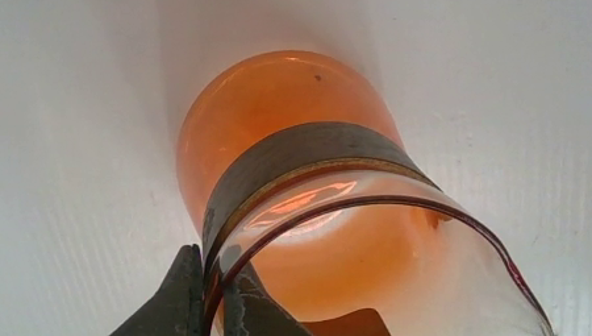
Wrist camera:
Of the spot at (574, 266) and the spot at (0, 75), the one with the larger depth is the spot at (574, 266).
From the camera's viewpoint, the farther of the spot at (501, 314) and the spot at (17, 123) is the spot at (17, 123).
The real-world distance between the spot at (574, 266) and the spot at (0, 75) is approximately 284 mm.
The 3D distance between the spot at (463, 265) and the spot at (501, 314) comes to 16 mm.
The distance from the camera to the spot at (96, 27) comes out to 214 mm.
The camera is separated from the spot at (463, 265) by 166 mm.
